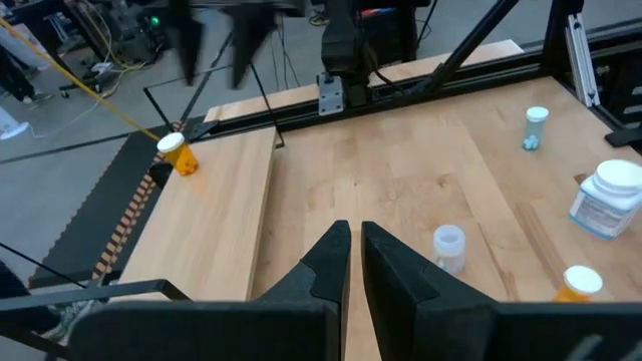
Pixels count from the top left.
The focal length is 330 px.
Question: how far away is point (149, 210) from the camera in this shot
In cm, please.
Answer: 198.4 centimeters

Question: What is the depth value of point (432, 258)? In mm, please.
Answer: 399 millimeters

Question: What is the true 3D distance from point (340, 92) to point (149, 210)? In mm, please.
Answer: 1736 millimeters

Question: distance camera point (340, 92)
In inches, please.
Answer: 27.2 inches

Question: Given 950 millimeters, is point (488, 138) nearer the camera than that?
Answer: yep

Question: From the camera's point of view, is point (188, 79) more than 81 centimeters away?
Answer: nope

